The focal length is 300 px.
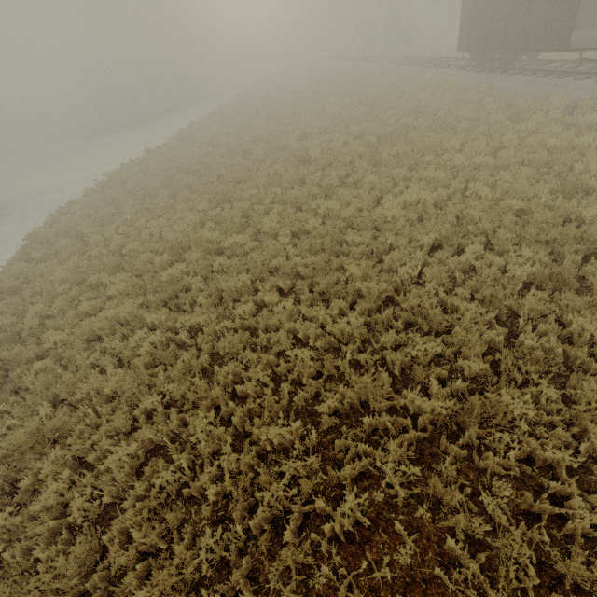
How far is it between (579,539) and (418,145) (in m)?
12.6

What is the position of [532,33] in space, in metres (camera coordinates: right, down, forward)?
(10.66, -12.11, 13.62)

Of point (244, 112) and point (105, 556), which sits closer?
point (105, 556)

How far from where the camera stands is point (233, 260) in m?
8.34

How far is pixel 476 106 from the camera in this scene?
14.0 metres

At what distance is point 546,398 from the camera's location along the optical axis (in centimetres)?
447

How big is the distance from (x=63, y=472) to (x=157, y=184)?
15278 mm

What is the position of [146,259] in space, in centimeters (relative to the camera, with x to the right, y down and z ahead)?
(-526, -134, 1035)

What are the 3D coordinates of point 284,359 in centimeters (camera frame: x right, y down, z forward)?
(-28, 127, 618)

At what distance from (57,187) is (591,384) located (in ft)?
112

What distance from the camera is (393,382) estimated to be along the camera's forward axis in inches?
207

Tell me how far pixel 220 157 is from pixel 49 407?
1692 centimetres

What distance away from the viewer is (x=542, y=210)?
688 centimetres

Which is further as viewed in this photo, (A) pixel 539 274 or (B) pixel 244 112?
(B) pixel 244 112

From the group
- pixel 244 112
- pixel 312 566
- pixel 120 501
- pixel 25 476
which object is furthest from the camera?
pixel 244 112

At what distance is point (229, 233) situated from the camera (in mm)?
10516

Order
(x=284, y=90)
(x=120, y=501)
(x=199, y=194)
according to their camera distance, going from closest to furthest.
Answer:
(x=120, y=501), (x=199, y=194), (x=284, y=90)

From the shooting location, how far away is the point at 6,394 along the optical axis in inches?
271

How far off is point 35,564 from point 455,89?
81.2 ft

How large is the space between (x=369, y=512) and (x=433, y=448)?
50.4 inches

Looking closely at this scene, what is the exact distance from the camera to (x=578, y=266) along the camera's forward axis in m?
6.25

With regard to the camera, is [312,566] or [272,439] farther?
[272,439]

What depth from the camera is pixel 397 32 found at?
34500 millimetres
